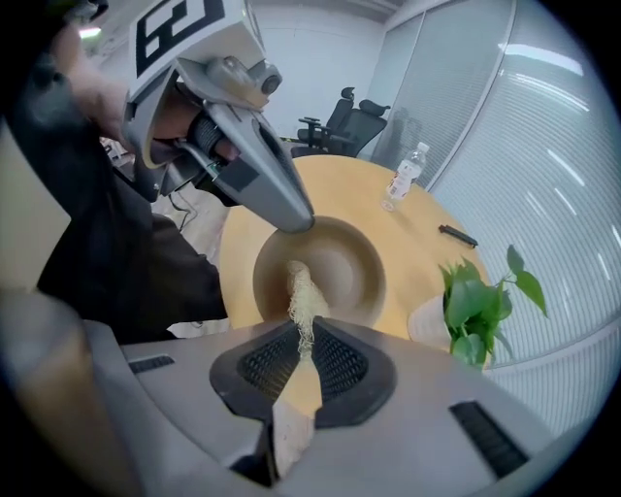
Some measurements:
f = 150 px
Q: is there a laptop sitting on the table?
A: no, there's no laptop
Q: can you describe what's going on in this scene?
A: a gripper is holding a pale, bristly-looking item over a round bowl on a light wood table, while a person in dark clothes holds another gripper device on the left. a clear bottle, a small black object and a potted green plant are also on the table. behind it there are black office chairs and a wall of glass panels with blinds.
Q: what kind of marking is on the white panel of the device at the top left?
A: a black and white square marker pattern
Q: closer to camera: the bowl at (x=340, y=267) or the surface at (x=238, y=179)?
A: the surface at (x=238, y=179)
